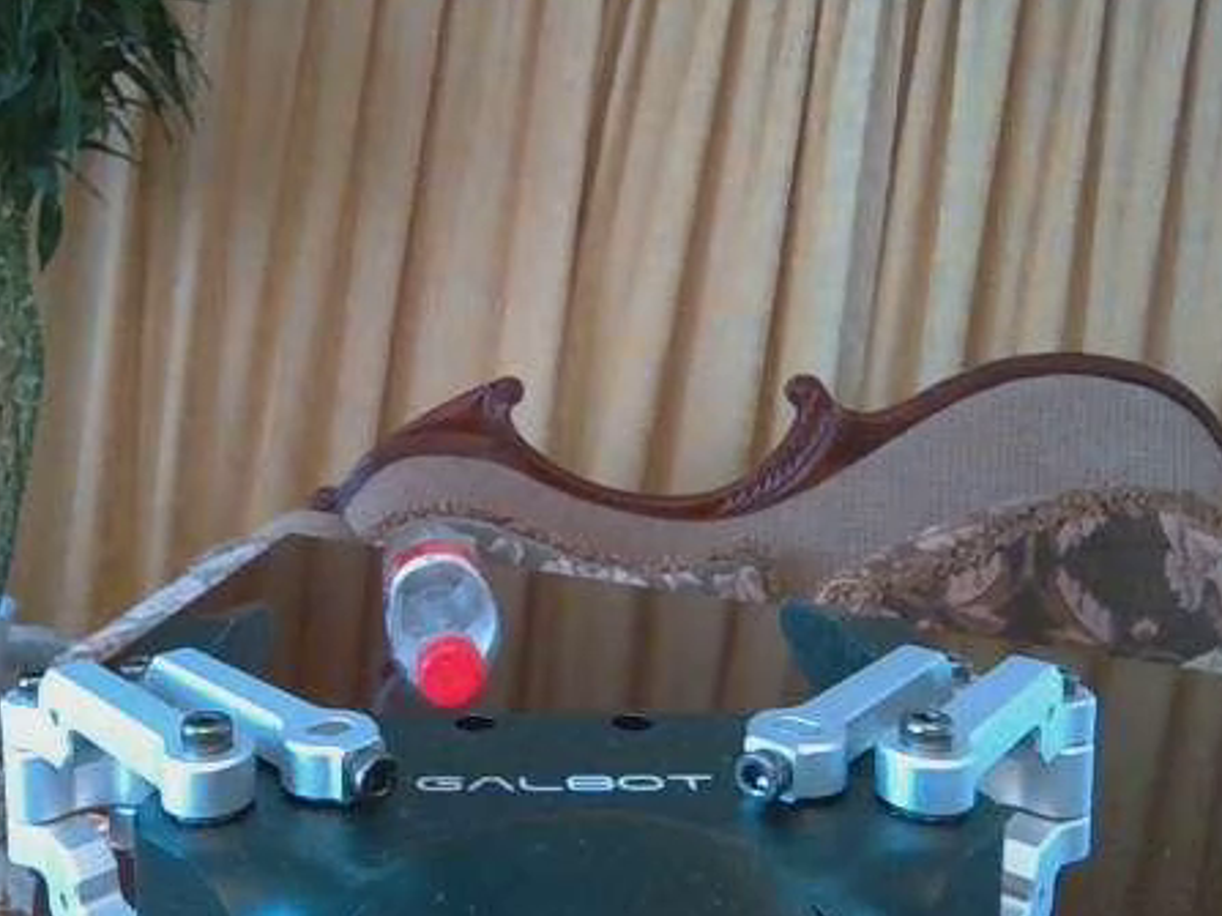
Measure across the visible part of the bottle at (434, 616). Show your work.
Physical size ≈ 6.2 cm
Endpoints: (386, 619), (495, 614)
Apparent size = √((495 − 386)² + (619 − 614)²) = 109 px
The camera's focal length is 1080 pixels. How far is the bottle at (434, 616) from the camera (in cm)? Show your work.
Depth = focal length × physical size ÷ apparent size = 1080 × 6.2 ÷ 109 = 61.4 cm
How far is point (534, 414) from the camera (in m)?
2.511
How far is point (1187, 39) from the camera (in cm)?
243.5
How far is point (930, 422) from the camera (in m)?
1.982
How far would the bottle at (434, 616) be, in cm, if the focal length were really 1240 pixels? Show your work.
Depth = focal length × physical size ÷ apparent size = 1240 × 6.2 ÷ 109 = 70.5 cm
